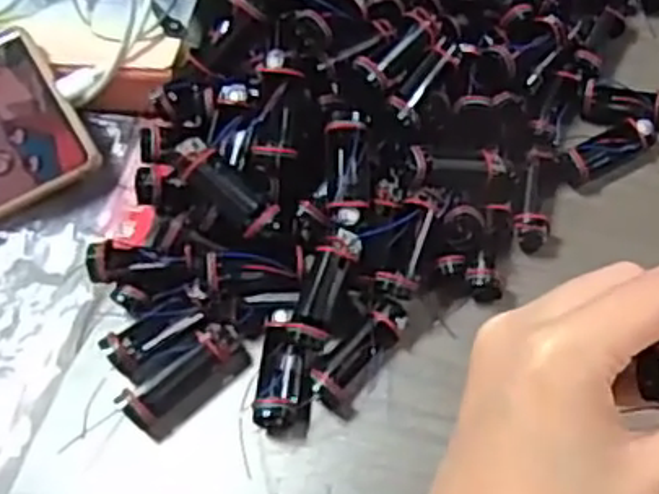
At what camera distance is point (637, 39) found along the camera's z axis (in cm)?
45.4

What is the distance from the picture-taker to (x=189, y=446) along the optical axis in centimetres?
40.0

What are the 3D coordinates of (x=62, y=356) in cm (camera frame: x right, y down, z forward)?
(-10.3, 4.5, 42.7)

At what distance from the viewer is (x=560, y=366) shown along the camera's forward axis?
0.753ft

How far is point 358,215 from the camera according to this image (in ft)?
1.286

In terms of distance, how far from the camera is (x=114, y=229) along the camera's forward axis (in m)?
0.449

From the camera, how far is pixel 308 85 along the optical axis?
1.335 feet

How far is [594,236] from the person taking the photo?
1.318ft

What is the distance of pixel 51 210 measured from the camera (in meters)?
0.470

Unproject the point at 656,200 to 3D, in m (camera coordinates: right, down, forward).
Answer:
(0.152, -0.021, 0.405)

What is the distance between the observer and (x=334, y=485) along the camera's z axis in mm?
377
